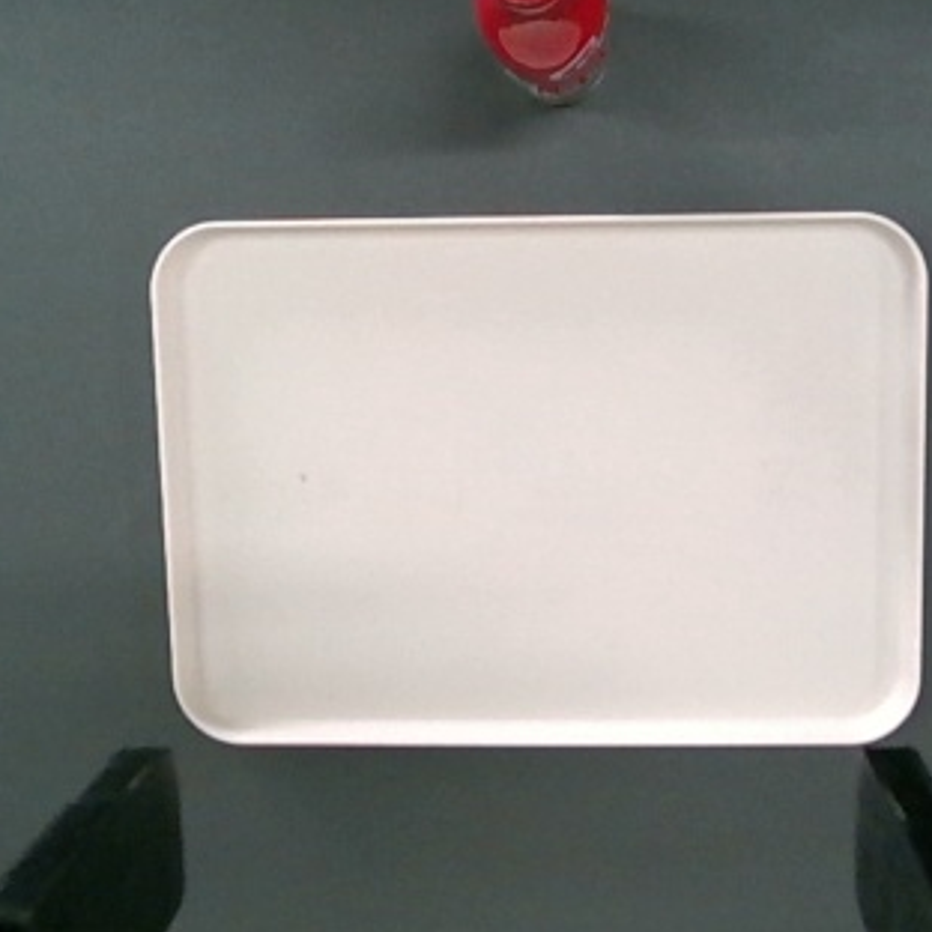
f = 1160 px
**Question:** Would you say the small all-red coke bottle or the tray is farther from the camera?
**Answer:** tray

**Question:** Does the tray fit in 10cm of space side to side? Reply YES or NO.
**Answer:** NO

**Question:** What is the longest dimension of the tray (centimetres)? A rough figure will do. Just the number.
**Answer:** 38

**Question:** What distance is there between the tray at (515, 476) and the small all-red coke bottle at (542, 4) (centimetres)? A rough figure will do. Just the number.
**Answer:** 24

